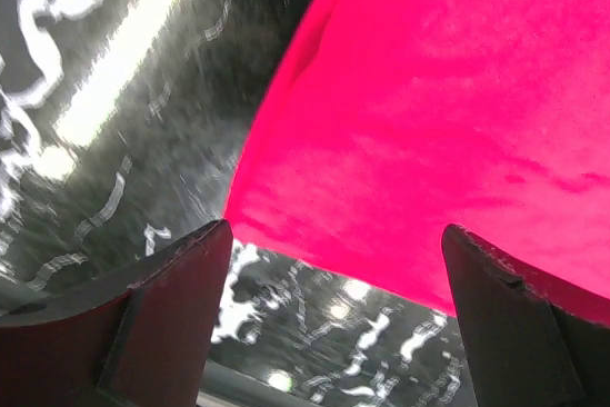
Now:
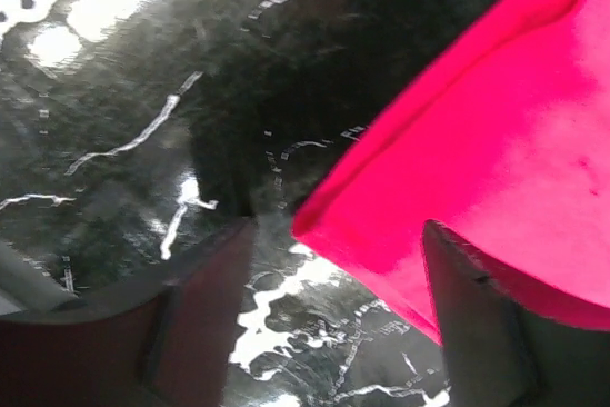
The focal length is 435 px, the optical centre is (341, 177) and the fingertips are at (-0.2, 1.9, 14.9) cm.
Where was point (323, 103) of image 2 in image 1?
[208, 151]
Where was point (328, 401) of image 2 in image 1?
[302, 345]
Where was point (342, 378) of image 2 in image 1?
[304, 325]
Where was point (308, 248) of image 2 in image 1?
[237, 240]
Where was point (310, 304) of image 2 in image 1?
[256, 277]
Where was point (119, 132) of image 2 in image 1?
[96, 205]
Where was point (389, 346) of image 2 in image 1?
[325, 292]
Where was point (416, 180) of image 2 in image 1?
[284, 177]
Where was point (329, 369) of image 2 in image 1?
[291, 321]
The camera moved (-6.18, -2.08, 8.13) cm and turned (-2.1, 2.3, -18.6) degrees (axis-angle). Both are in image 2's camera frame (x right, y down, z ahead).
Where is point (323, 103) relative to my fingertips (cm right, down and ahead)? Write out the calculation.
Same point in image 1: (208, 151)
Lens distortion: small
With the camera's turn undone = (208, 151) rotated by (2.1, -2.3, 18.6) degrees = (206, 90)
Shift in x = 206 - 323 = -117 px
Pixels from centre = 206 - 341 = -135 px
Depth = (focal length * move right - pixels from centre * move ahead) / shift = (435 * (-6.18) - (-135) * 8.13) / (-117) = (-2688.3 - (-1097.55)) / (-117) = -1590.75 / (-117) = 13.6 cm
Right of the camera = (x - centre x) * depth / focal length = (323 - 341) * 13.6 / 435 = -0.6 cm
Down from the camera = (y - centre y) * depth / focal length = (103 - 177) * 13.6 / 435 = -2.3 cm
From the fingertips = (right, down, depth) - fingertips = (-0.6, -2.3, 13.6) - (-0.2, 1.9, 14.9) = (-0.4, -4.2, -1.3) cm
Would the fingertips close on that exact spot? no
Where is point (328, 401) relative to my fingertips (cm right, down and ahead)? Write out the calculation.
Same point in image 1: (302, 345)
Lens distortion: small
With the camera's turn undone = (302, 345) rotated by (2.1, -2.3, 18.6) degrees = (236, 304)
Shift in y = 304 - 401 = -97 px
Pixels from centre = 304 - 177 = 127 px
Depth = (focal length * move down - pixels from centre * move ahead) / shift = (435 * (-2.08) - 127 * 8.13) / (-97) = (-904.8 - 1032.51) / (-97) = -1937.31 / (-97) = 20.0 cm
Right of the camera = (x - centre x) * depth / focal length = (328 - 341) * 20.0 / 435 = -0.6 cm
Down from the camera = (y - centre y) * depth / focal length = (401 - 177) * 20.0 / 435 = 10.3 cm
From the fingertips = (right, down, depth) - fingertips = (-0.6, 10.3, 20.0) - (-0.2, 1.9, 14.9) = (-0.4, 8.4, 5.1) cm
Would the fingertips close on that exact spot? no
